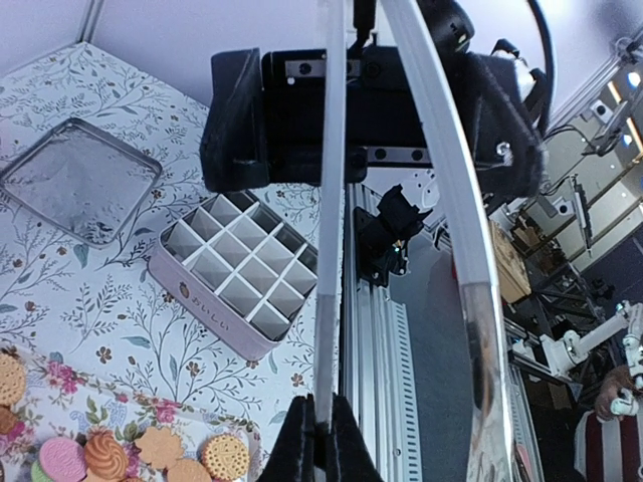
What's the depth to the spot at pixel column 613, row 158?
341.2 cm
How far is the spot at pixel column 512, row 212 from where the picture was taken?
129.9 cm
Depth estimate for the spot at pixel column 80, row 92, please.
46.5 cm
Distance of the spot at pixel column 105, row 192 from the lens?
39.1 cm
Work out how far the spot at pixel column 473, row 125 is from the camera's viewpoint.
13.4 cm
